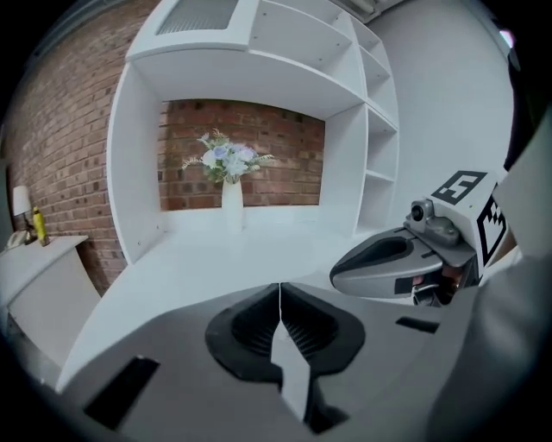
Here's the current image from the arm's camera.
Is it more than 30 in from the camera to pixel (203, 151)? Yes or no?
no
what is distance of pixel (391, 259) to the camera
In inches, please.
Approximately 3.6 in.
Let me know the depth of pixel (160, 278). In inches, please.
The camera is 8.2 in from pixel (160, 278).
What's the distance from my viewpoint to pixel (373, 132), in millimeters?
It's 496 mm away.
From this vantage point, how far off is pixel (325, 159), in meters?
0.553 m from the camera.
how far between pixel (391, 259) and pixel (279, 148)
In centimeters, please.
Somewhere around 60.4 cm.
